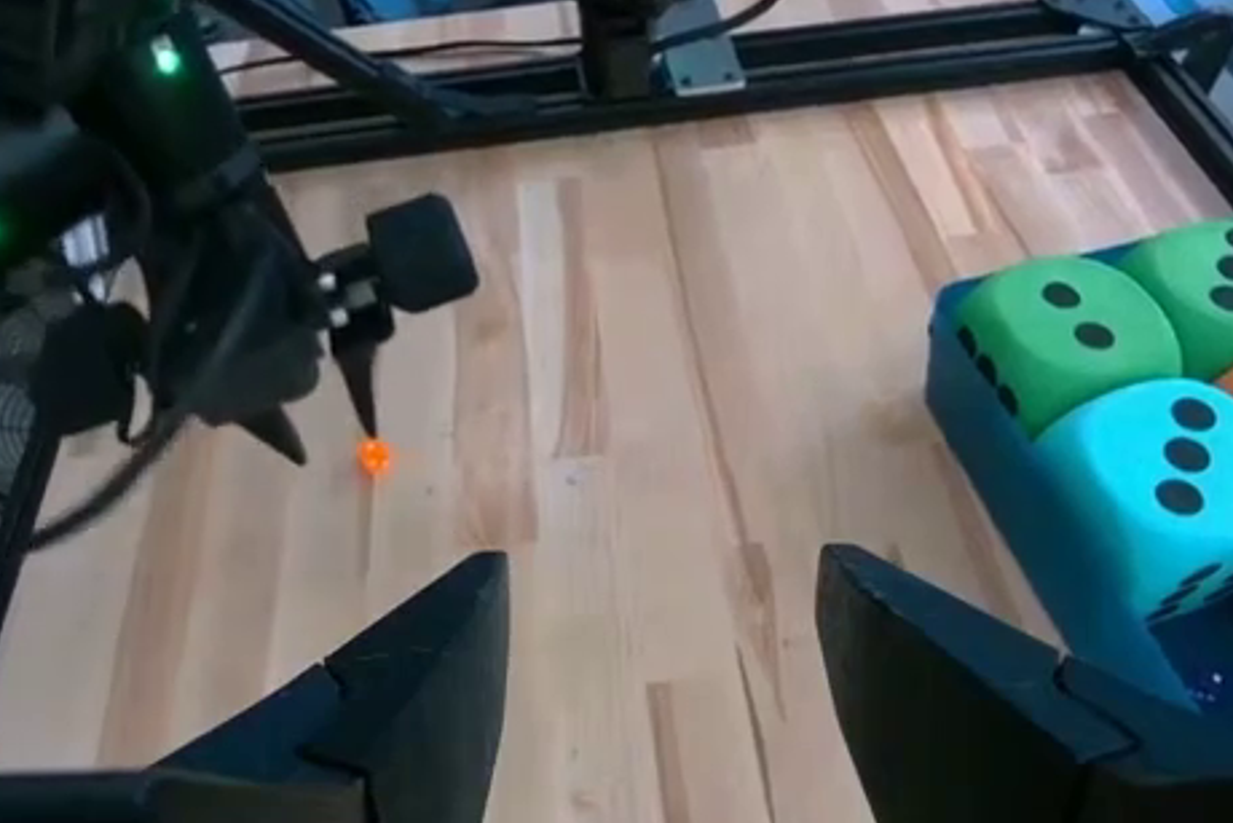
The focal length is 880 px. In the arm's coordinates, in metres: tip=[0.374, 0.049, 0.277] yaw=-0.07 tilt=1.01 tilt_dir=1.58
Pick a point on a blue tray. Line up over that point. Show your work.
Blue tray: pixel (1202, 658)
Going straight down, the gripper lands: below the picture
Error right in the picture ≈ 0.217 m
Error up in the picture ≈ 0.101 m
Picture right, in the arm's axes = (cos(yaw), sin(yaw)) = (cos(-0.07), sin(-0.07)) = (0.998, -0.070)
Picture up, in the arm's axes = (-sin(yaw), cos(yaw)) = (0.070, 0.998)
Move = error right × picture right + error up × picture up = 0.217 × (0.998, -0.070) + 0.101 × (0.070, 0.998) = (0.224, 0.086) m
New position = tip + move = (0.374, 0.049) + (0.224, 0.086) = (0.598, 0.135) m
Length of the move = √(0.224² + 0.086²) = 0.240 m
Lined up before the move (within 0.02 m)? 0.240 ≥ 0.02, so no
